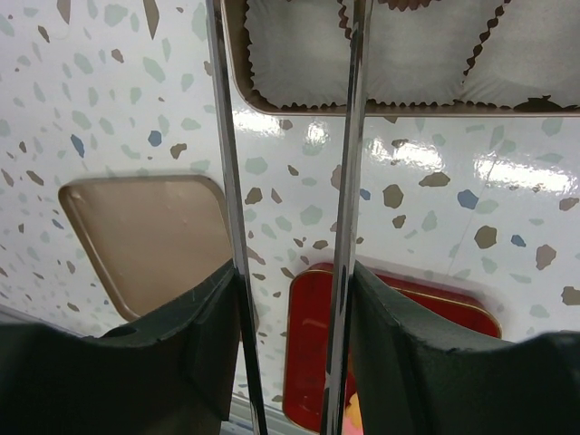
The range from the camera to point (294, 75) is 22.6 centimetres.
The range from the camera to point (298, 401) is 40.8 centimetres.
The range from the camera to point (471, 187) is 23.6 centimetres.
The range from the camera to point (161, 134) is 29.1 centimetres.
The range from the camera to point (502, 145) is 21.8 centimetres.
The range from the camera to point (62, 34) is 27.2 centimetres.
